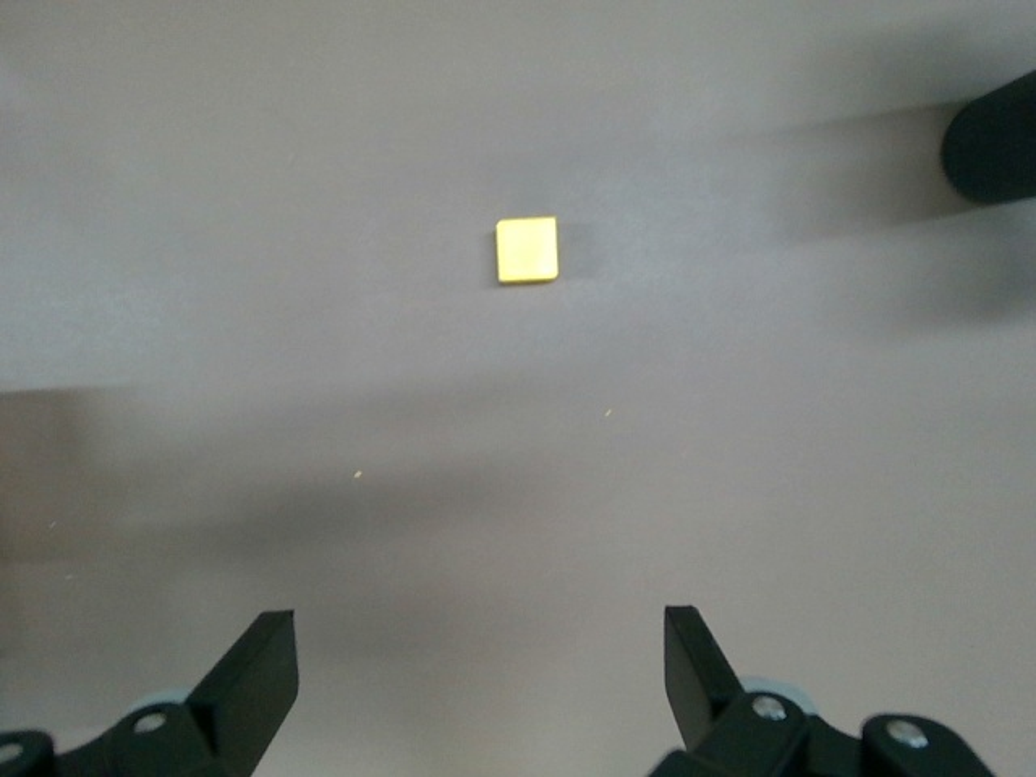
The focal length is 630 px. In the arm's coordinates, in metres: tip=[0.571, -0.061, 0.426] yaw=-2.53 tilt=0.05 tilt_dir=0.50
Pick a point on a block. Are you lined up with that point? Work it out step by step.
Block: pixel (526, 250)
Where the gripper would land: (526, 405)
Error right in the picture ≈ 0.003 m
Error up in the picture ≈ 0.136 m
Picture right, in the arm's axes = (cos(yaw), sin(yaw)) = (cos(-2.53), sin(-2.53)) = (-0.819, -0.574)
Picture up, in the arm's axes = (-sin(yaw), cos(yaw)) = (0.574, -0.819)
Move = error right * picture right + error up * picture up = 0.003 * (-0.819, -0.574) + 0.136 * (0.574, -0.819) = (0.076, -0.113) m
Goal = tip + move = (0.571, -0.061) + (0.076, -0.113) = (0.647, -0.174) m
Distance to move = sqrt(0.076^2 + (-0.113)^2) = 0.136 m
Lined up (within 0.02 m)? 0.136 >= 0.02, so no
